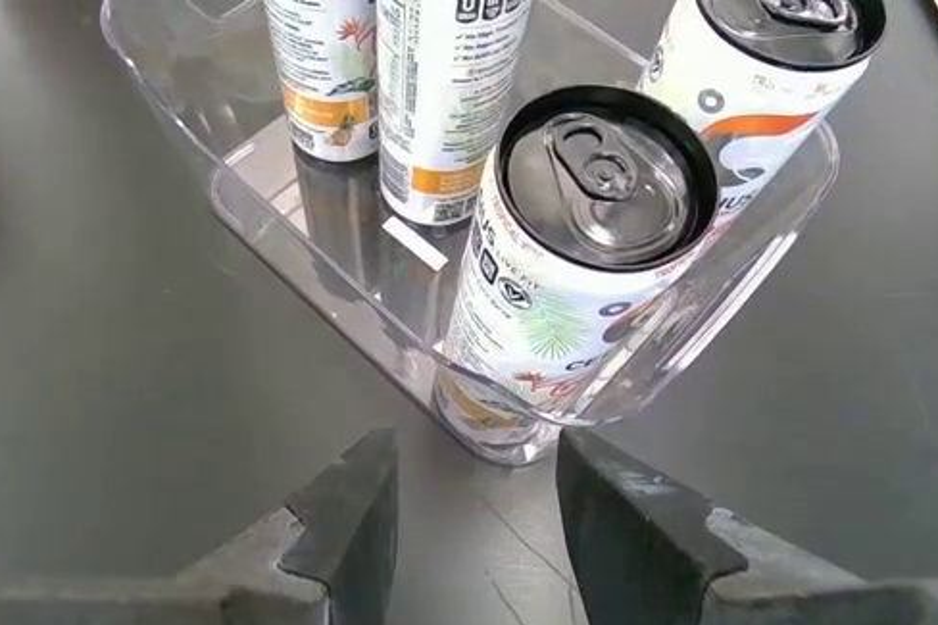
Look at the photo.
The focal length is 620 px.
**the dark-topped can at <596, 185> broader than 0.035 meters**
yes

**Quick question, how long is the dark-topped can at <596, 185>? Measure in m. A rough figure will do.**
0.09

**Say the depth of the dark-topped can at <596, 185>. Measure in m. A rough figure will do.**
0.15

